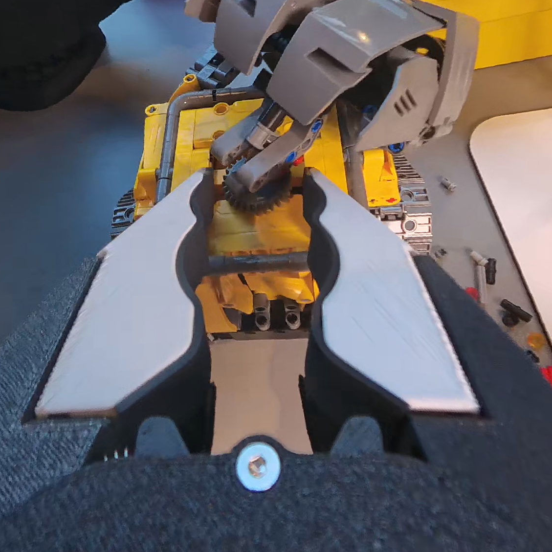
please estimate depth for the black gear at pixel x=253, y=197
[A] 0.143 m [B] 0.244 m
[A]
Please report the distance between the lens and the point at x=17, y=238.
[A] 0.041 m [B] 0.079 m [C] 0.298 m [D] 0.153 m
[C]
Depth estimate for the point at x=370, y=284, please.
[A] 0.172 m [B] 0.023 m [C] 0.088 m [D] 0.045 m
[C]
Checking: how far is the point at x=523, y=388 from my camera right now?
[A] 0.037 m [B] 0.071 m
[B]
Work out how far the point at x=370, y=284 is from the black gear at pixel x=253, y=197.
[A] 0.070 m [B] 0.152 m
[A]
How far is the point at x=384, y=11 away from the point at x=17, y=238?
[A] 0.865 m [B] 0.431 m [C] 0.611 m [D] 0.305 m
[D]
